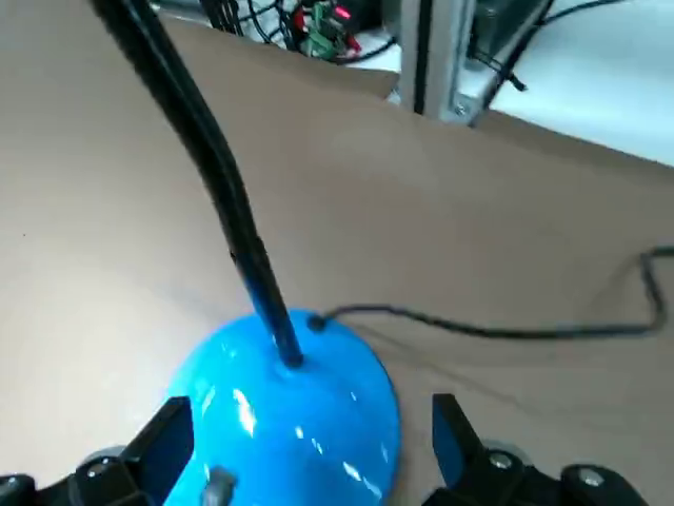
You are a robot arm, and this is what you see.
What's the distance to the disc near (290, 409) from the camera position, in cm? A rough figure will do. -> I'd estimate 22 cm.
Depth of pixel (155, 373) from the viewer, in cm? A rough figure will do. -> That's 26 cm.
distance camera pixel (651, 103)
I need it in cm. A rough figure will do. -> Close to 35 cm.
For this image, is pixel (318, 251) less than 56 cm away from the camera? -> yes
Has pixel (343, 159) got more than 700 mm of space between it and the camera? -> no
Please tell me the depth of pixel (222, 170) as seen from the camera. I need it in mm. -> Roughly 112 mm from the viewpoint.
